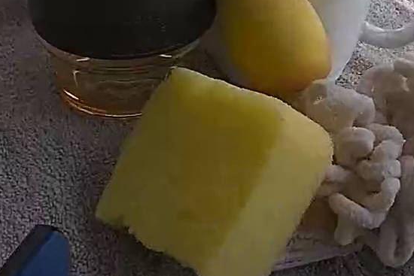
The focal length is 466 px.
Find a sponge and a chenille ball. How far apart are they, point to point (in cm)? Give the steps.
Sponge: pixel (218, 180), depth ~ 12.1 cm
Chenille ball: pixel (402, 161), depth ~ 15.0 cm
Gap across the image ~ 5.9 cm
Depth gap = 15.0 - 12.1 = 2.9 cm
Total distance = sqrt(gap across the image**2 + depth gap**2) = sqrt(5.9**2 + 2.9**2) = 6.6 cm
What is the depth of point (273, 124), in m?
0.124
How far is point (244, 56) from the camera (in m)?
0.181
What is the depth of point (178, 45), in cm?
18.6
